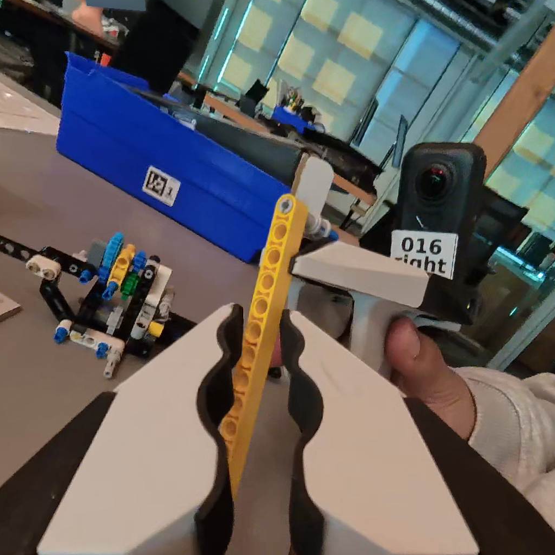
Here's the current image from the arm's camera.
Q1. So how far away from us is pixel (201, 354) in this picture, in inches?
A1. 4 in

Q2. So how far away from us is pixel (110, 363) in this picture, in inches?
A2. 10 in

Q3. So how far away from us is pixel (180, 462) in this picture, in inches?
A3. 3 in

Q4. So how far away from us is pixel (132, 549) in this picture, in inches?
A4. 2 in

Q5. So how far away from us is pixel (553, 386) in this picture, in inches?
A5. 13 in

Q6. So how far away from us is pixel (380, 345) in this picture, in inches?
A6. 7 in

